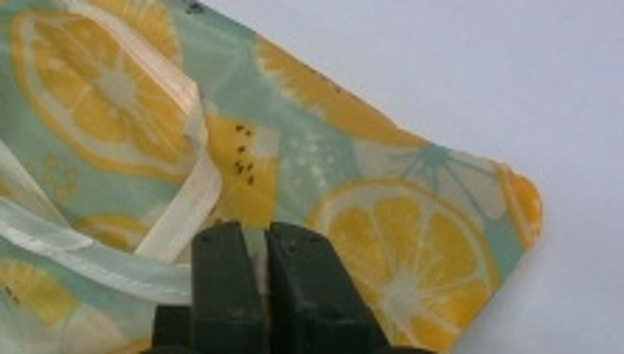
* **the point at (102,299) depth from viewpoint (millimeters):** 92
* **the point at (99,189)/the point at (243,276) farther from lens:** point at (99,189)
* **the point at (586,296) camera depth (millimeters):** 153
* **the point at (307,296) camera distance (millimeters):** 78
